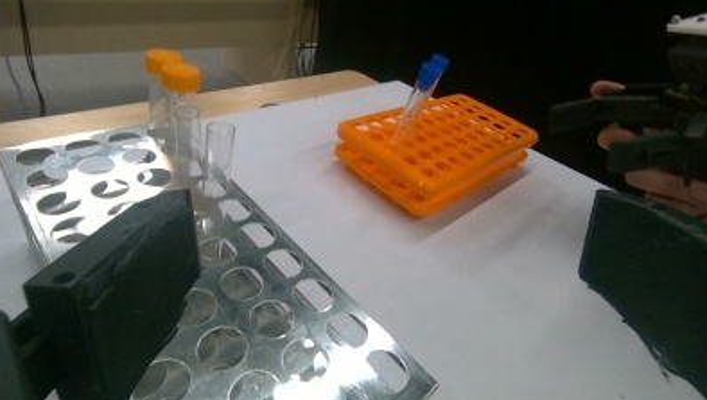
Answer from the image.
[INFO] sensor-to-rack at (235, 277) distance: 0.180 m
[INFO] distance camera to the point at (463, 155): 0.397 m
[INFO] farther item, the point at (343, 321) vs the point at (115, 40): The point at (115, 40)
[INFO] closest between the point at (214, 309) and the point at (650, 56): The point at (214, 309)
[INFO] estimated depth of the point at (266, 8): 1.660 m
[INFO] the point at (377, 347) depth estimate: 0.168 m
